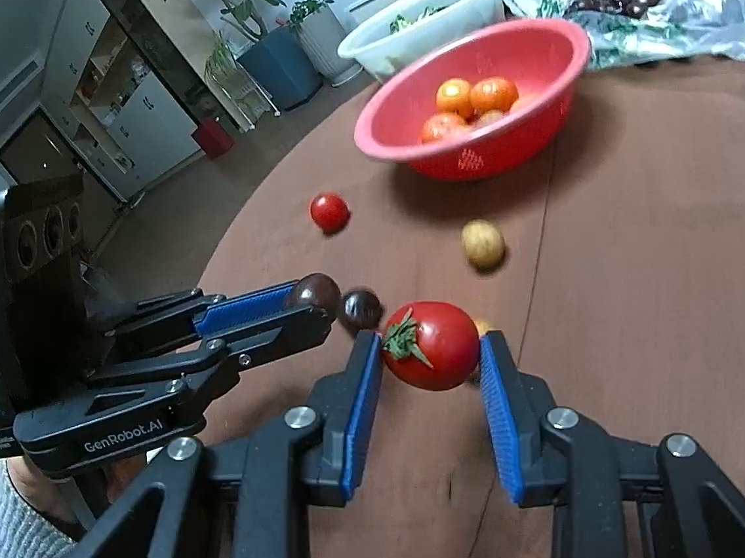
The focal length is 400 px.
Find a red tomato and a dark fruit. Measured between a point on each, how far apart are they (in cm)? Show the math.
Red tomato: pixel (429, 337), depth ≈ 11.0 cm
Dark fruit: pixel (316, 290), depth ≈ 17.6 cm
Gap across the image ≈ 5.1 cm
Depth gap = 17.6 - 11.0 = 6.6 cm
Total distance = √(gap across the image² + depth gap²) = √(5.1² + 6.6²) = 8.3 cm
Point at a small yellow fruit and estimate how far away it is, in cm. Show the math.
Pixel: (484, 243)
Opposite edges: (471, 221), (494, 266)
Apparent size = √((494 - 471)² + (266 - 221)²) = 51 px
True size ≈ 2.9 cm
Distance = focal length × true size / apparent size = 400 × 2.9 / 51 = 22.7 cm
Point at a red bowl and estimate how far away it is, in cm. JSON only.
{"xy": [542, 57], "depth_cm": 31.3}
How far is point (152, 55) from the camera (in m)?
2.549
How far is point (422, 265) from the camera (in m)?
0.261
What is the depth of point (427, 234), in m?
0.281
